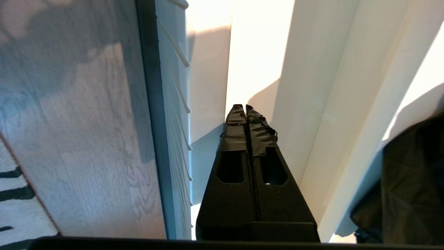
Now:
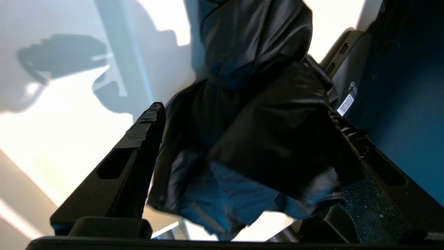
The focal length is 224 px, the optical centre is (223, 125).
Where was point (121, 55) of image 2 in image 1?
[290, 70]
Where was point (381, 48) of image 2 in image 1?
out of view
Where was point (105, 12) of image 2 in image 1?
[300, 23]
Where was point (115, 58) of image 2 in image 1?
[283, 72]
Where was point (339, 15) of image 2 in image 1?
out of view
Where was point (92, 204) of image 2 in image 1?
on the gripper
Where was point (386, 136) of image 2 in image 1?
out of view
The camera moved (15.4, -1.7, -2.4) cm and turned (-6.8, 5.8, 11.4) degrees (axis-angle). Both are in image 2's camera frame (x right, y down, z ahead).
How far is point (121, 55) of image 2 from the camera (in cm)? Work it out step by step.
In image 1: (290, 70)
Lens distortion: small
Without the rotation = (290, 70) rotated by (6.8, -5.8, -11.4) degrees = (253, 32)
Parallax in x = 253 - 121 = 132 px
Pixels from centre = 253 - 223 = 30 px
Depth = (focal length · move right - pixels from centre · move ahead) / parallax = (224 · 15.4 - 30 · (-2.4)) / 132 = (3449.6 - (-72)) / 132 = 3521.6 / 132 = 26.7 cm
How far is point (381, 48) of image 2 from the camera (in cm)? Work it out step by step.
In image 1: out of view, so can't triangulate
Depth ≈ 28.8 cm
